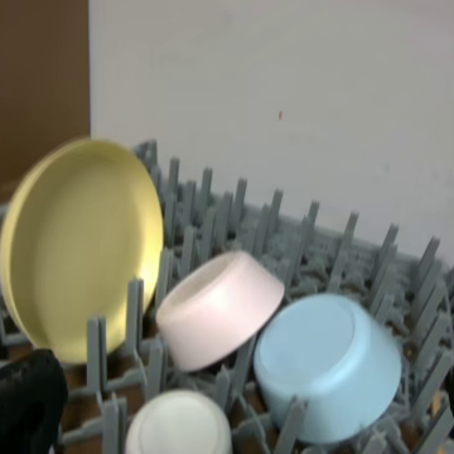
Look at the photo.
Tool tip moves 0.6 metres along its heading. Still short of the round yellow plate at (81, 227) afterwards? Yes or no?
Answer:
no
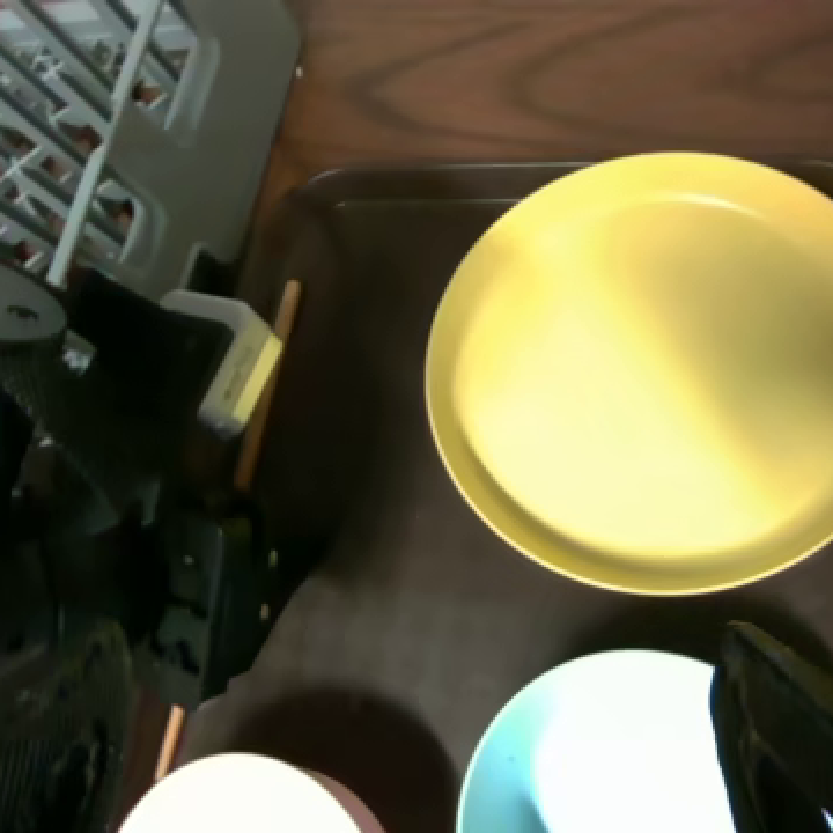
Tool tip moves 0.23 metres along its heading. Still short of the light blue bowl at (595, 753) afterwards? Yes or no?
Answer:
no
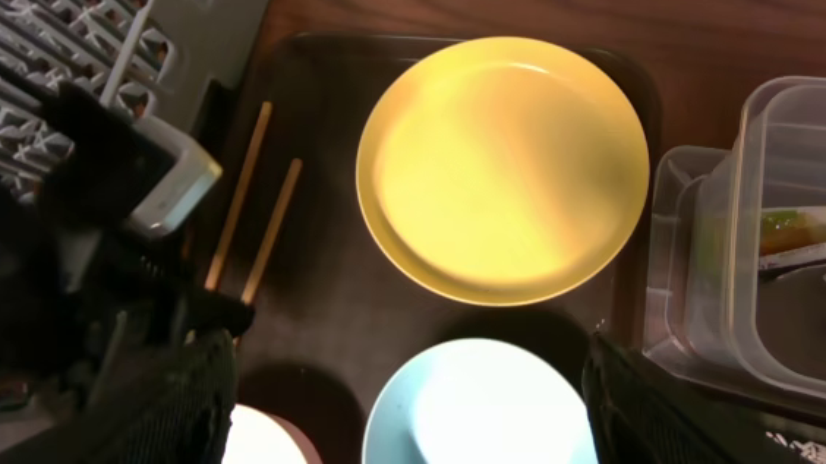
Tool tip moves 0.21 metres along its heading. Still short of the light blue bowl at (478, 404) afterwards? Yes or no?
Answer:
no
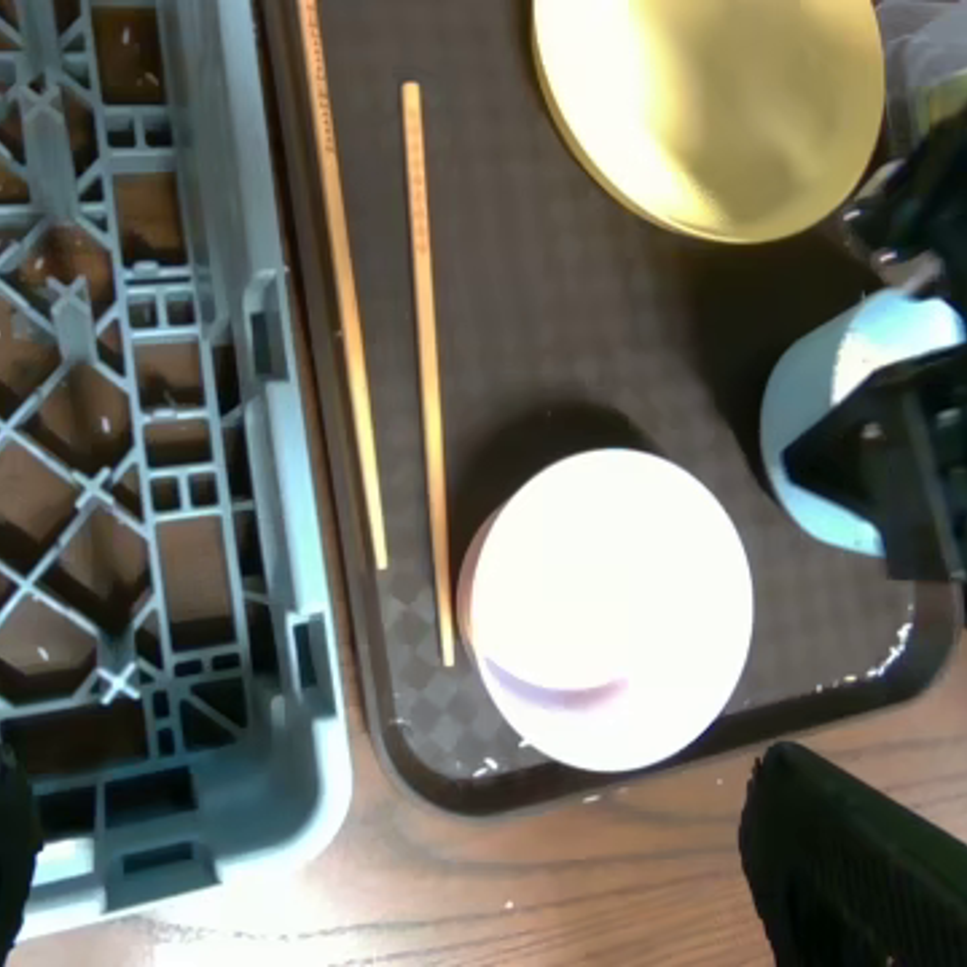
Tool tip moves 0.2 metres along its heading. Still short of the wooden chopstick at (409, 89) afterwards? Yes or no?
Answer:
yes
